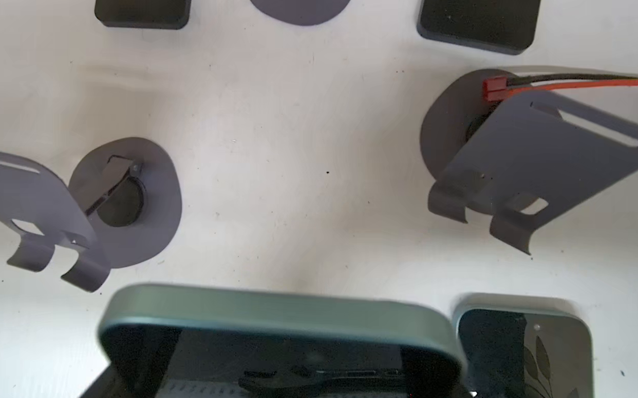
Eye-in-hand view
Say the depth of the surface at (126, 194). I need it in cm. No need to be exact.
22 cm.
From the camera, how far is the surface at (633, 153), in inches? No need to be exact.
6 in.
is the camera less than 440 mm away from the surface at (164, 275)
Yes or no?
Yes.
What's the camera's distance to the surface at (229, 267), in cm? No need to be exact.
23 cm.
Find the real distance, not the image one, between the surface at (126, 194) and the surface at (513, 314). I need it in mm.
248 mm.
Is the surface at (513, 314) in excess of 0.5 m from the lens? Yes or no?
No.
